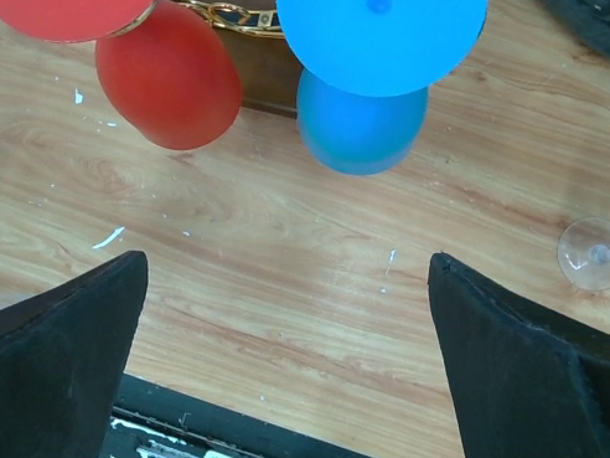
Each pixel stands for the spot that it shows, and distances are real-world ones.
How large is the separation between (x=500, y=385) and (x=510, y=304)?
16 millimetres

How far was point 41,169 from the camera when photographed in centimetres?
44.8

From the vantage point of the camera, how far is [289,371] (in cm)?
44.7

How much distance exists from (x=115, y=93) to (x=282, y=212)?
209 millimetres

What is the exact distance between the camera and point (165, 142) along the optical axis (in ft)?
1.045

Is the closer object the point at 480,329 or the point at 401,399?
the point at 480,329

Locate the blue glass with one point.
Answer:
[366, 133]

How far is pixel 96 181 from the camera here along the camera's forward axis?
0.448 m

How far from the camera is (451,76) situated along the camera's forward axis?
17.91 inches

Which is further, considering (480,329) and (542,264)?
(542,264)

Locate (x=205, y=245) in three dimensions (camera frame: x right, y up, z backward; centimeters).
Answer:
(-9.2, -1.4, -44.8)

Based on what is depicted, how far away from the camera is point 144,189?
449mm

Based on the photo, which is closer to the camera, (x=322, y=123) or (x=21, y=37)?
(x=322, y=123)

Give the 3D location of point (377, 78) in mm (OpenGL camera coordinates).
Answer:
(26, 53, -168)

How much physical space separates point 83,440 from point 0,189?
0.418m

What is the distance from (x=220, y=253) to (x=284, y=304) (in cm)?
7.6

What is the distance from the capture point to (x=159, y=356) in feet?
1.458

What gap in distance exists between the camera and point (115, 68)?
10.01 inches
